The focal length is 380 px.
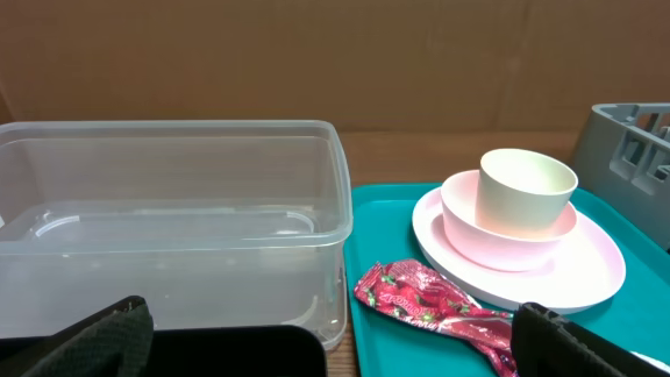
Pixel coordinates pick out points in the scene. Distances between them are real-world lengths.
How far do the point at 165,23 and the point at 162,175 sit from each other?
287 millimetres

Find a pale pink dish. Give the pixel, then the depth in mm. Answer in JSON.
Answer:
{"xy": [490, 235], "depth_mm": 313}

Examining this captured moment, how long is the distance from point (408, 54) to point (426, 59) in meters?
0.029

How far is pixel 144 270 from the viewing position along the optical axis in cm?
23.9

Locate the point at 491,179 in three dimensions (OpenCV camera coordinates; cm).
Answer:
(12.8, -0.7, 30.9)

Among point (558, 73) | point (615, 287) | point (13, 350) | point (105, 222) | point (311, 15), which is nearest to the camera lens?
point (13, 350)

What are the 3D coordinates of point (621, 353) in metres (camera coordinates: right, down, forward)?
(0.051, 0.029, 0.067)

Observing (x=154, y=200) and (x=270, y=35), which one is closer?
(x=154, y=200)

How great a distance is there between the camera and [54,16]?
543mm

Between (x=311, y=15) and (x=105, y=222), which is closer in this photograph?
(x=105, y=222)

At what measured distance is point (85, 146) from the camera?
36.5 cm

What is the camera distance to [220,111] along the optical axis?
2.018 feet

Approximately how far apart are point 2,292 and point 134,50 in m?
0.425

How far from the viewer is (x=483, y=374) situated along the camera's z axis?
0.862 ft

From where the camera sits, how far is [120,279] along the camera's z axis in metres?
0.246

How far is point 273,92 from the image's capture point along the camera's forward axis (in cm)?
60.1

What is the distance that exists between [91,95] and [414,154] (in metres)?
0.526

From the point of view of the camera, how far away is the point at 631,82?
61.0 cm
